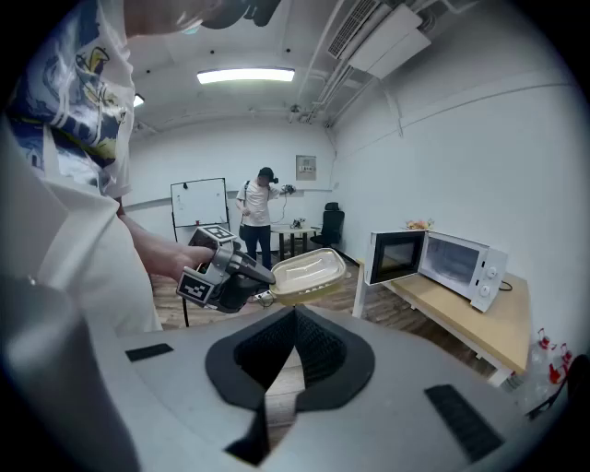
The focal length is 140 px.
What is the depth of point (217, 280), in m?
0.191
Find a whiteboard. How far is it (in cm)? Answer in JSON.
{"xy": [199, 203], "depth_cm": 234.9}
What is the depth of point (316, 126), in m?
2.690
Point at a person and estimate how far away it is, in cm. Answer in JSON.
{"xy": [257, 214], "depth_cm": 179.9}
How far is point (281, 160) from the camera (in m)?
2.691
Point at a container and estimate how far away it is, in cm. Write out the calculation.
Location: (309, 270)
Endpoints: (269, 290), (346, 264)
Apparent size = sqrt((346 - 269)^2 + (290 - 264)^2) = 81 px
True size: about 16.5 cm
Depth = focal length * true size / apparent size = 140 * 16.5 / 81 = 28.5 cm
